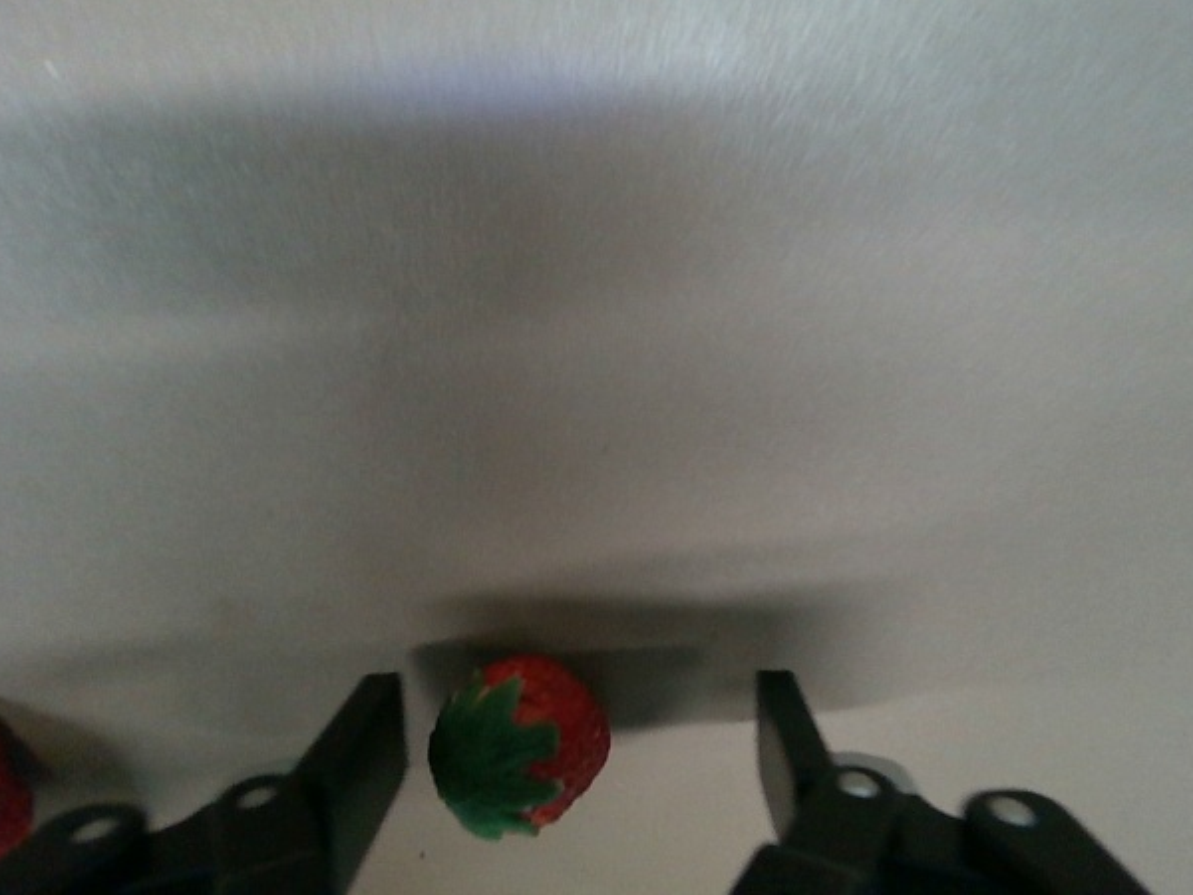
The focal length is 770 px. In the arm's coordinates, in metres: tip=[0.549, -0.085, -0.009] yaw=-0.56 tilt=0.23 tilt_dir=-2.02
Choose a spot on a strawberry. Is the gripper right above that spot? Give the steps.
Strawberry: pixel (519, 744)
Spot straight below the gripper: (580, 700)
Offset right in the picture ≈ -0.010 m
Offset up in the picture ≈ 0.014 m (measured parallel to the ground, though from here the point appears below the landing spot)
Picture right, in the arm's axes = (cos(yaw), sin(yaw)) = (cos(-0.56), sin(-0.56)) = (0.847, -0.531)
Picture up, in the arm's axes = (-sin(yaw), cos(yaw)) = (0.531, 0.847)
Move = offset right * picture right + offset up * picture up = -0.010 * (0.847, -0.531) + 0.014 * (0.531, 0.847) = (-0.001, 0.017) m
Goal = tip + move = (0.549, -0.085) + (-0.001, 0.017) = (0.548, -0.068) m
Length of the move = sqrt((-0.001)^2 + 0.017^2) = 0.017 m
Lined up (within 0.02 m)? 0.017 < 0.02, so yes
